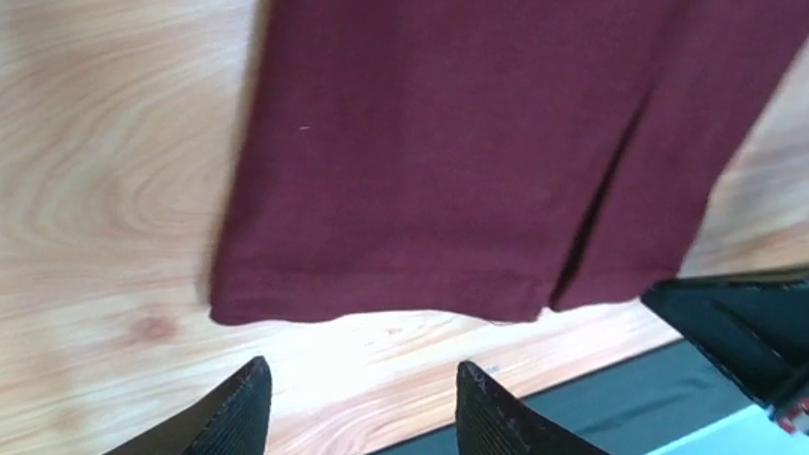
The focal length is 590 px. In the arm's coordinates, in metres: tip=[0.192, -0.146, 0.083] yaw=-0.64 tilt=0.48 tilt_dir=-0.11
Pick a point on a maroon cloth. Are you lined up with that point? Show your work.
Maroon cloth: at (500, 115)
Where the gripper would land: (279, 245)
Error right in the image ≈ 0.086 m
Error up in the image ≈ 0.033 m
Image right, in the arm's axes = (cos(yaw), sin(yaw)) = (cos(-0.64), sin(-0.64)) = (0.802, -0.597)
Image up, in the arm's axes = (-sin(yaw), cos(yaw)) = (0.597, 0.802)
Move = error right × image right + error up × image up = 0.086 × (0.802, -0.597) + 0.033 × (0.597, 0.802) = (0.089, -0.025) m
Target = tip + move = (0.192, -0.146) + (0.089, -0.025) = (0.281, -0.171) m
Length of the move = √(0.089² + (-0.025)²) = 0.092 m
Lined up (within 0.02 m)? 0.092 ≥ 0.02, so no
